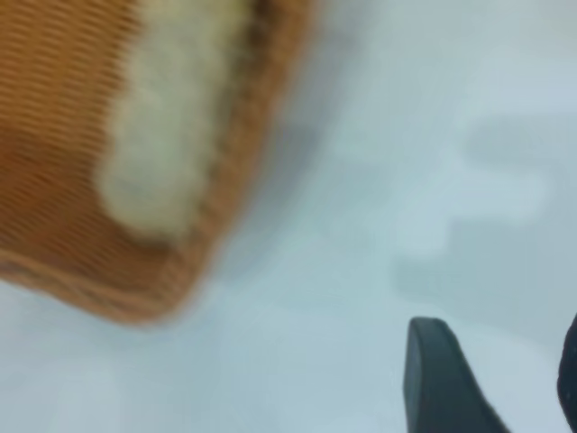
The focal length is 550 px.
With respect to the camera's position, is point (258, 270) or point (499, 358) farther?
point (258, 270)

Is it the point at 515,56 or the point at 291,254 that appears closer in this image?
the point at 515,56

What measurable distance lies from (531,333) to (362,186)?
11.9 cm

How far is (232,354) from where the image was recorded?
0.339 m

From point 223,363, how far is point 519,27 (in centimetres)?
25.2

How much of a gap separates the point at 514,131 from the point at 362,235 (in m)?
0.096

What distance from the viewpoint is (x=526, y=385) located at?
297 mm

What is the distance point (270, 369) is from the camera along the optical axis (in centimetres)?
33.3

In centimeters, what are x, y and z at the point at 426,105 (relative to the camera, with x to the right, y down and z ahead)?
(7.7, -6.3, 29.7)

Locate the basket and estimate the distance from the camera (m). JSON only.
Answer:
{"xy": [54, 226], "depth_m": 0.294}

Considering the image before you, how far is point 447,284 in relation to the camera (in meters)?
0.302

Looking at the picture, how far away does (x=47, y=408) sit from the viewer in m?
0.377

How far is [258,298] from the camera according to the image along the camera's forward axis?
0.331 meters

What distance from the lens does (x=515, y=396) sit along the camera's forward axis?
0.981 feet

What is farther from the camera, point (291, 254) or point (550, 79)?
point (291, 254)

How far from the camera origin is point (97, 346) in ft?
1.190

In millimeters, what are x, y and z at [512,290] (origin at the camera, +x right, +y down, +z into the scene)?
(121, 37, 294)

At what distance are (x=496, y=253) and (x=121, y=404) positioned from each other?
252 millimetres
